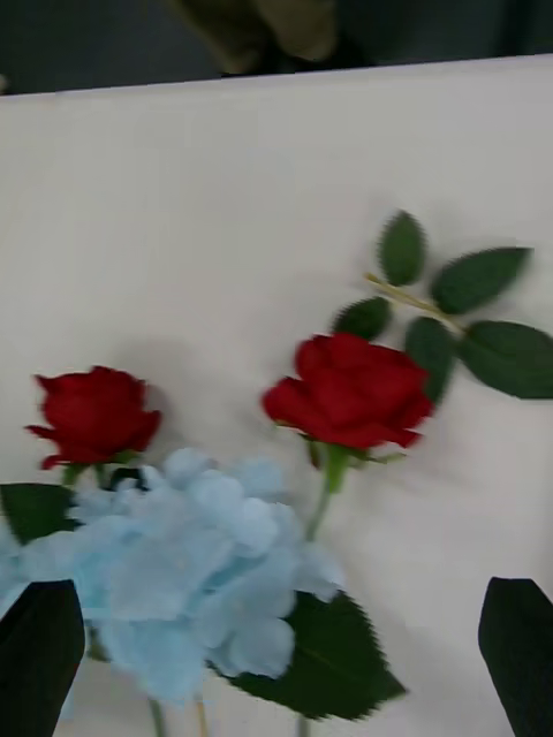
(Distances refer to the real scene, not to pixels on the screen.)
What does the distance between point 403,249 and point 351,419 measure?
0.107 m

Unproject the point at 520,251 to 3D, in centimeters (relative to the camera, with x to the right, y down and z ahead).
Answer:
(14.4, -6.8, 25.9)

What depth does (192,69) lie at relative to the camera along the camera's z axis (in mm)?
1219

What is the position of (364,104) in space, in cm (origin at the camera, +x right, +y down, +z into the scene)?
(6.5, -18.5, 31.2)

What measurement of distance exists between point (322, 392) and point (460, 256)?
126mm

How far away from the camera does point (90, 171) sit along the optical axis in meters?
0.396

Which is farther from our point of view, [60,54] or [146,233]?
[60,54]

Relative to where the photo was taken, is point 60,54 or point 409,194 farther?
point 60,54

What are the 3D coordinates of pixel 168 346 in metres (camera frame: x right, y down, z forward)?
(-0.080, -0.019, 0.356)

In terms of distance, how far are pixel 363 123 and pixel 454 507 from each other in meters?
0.262

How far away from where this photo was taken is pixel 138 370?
365mm

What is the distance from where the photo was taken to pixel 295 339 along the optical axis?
0.320 m

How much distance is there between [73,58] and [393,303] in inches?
62.31

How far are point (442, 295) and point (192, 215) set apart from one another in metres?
0.199

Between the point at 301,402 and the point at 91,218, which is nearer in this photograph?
the point at 301,402

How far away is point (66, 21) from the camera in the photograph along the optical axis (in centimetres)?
140.1

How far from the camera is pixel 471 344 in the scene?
0.273 m

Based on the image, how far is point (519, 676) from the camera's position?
78mm

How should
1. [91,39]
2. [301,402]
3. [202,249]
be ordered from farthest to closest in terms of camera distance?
[91,39] → [202,249] → [301,402]

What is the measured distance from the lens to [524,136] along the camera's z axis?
0.903ft

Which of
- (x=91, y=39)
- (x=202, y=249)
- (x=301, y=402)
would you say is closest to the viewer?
(x=301, y=402)

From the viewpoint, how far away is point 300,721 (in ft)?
0.988

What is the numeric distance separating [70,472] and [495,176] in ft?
1.118
